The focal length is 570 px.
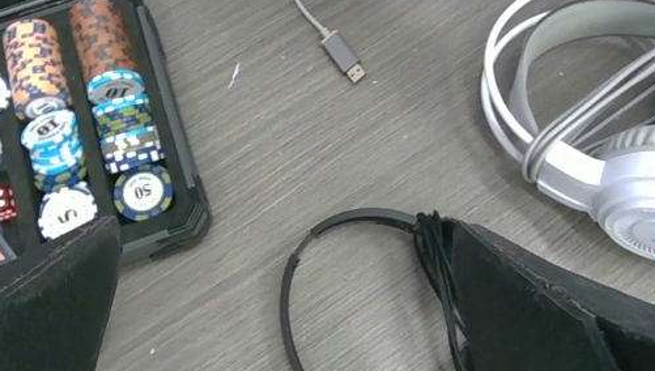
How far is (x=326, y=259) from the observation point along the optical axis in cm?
40.8

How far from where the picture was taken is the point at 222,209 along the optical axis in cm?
42.1

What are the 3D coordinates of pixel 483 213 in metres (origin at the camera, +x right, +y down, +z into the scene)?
(0.112, 0.020, 0.419)

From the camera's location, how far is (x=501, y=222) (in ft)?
1.37

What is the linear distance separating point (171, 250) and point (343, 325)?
13.2 cm

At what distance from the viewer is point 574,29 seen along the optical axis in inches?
17.54

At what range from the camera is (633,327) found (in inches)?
3.13

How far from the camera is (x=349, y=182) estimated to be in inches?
16.80

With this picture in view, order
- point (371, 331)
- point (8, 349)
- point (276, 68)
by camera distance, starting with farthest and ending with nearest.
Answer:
point (276, 68)
point (371, 331)
point (8, 349)

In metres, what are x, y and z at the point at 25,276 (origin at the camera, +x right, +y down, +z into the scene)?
(-0.054, 0.016, 0.098)

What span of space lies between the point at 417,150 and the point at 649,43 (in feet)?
0.69

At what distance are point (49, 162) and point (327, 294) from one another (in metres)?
0.21

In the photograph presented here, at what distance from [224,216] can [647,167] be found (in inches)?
10.91

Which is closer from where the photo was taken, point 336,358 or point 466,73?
point 336,358

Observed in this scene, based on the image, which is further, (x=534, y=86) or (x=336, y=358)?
(x=534, y=86)

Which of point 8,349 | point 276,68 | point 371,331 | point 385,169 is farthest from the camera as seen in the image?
point 276,68

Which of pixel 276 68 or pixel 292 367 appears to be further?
pixel 276 68

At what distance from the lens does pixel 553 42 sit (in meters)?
0.45

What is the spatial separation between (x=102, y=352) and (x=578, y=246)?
342 mm

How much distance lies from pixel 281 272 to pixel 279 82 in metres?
0.15

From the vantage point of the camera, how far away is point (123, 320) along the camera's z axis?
39.4 centimetres

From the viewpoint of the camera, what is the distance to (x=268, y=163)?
43.1 centimetres

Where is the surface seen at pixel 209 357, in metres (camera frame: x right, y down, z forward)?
(-0.081, 0.117, 0.386)
